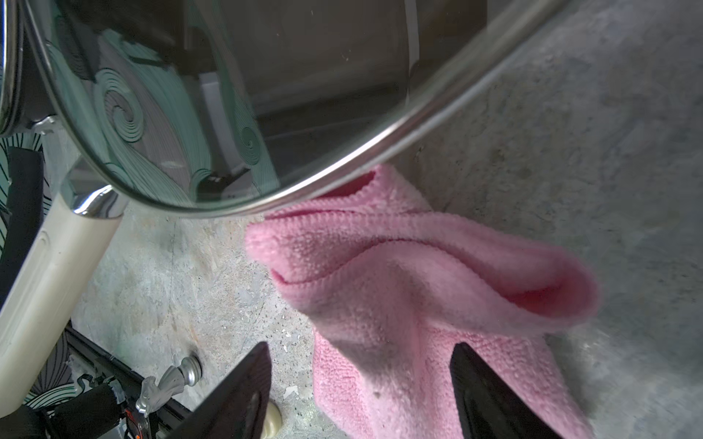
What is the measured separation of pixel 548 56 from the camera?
0.340ft

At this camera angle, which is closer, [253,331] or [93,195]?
[93,195]

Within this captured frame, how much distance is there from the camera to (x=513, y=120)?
112 mm

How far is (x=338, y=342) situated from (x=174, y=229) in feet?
0.839

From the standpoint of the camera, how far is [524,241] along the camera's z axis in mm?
98

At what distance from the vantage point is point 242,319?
0.737 feet

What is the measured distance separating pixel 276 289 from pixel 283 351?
4.8cm

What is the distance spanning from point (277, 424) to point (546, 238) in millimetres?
239

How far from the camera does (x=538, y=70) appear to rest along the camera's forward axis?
106 mm

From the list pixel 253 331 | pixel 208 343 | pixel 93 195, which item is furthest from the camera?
pixel 208 343

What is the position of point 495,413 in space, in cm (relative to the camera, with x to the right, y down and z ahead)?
(3.6, 4.8, 6.5)

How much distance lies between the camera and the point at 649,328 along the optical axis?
97 millimetres

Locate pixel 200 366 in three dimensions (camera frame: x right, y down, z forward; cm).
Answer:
(-17.1, 15.2, 27.0)

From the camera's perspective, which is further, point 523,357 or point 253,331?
point 253,331

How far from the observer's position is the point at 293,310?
191 mm

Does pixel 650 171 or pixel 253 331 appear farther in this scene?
pixel 253 331

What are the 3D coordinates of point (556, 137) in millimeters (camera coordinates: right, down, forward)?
(85, -32, 105)

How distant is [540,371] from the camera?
0.348 ft

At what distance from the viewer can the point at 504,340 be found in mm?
109

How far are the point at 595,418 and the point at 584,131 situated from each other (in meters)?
0.116

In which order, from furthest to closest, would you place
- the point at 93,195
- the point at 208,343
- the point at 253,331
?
the point at 208,343
the point at 253,331
the point at 93,195

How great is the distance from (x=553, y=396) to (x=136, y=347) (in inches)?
18.84
